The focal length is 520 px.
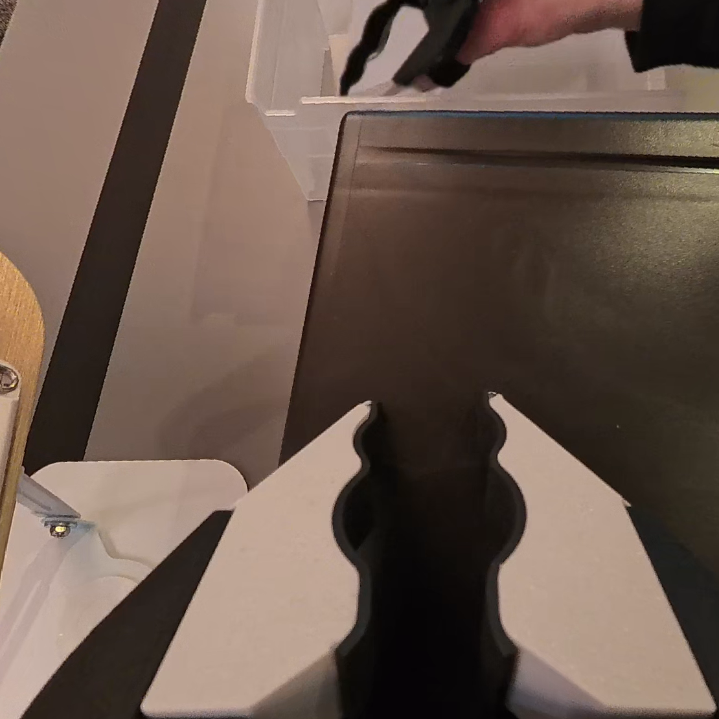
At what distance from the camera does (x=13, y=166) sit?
21.70 inches

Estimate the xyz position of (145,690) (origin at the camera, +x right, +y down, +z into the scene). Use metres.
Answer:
(-0.026, 0.042, 0.062)

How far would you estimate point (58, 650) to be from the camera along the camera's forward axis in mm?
341

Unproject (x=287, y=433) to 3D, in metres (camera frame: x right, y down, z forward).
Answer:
(-0.020, 0.025, 0.159)

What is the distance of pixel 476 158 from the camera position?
7.55 inches

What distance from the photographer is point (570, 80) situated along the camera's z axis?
0.493m

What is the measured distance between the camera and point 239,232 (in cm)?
47.9

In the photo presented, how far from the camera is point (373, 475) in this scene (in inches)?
5.76

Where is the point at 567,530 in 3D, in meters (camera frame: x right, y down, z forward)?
(0.035, 0.029, 0.080)

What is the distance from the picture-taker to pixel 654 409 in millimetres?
140

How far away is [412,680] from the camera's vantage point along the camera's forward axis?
0.121 m

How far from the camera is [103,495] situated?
15.30 inches

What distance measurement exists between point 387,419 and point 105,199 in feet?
1.469
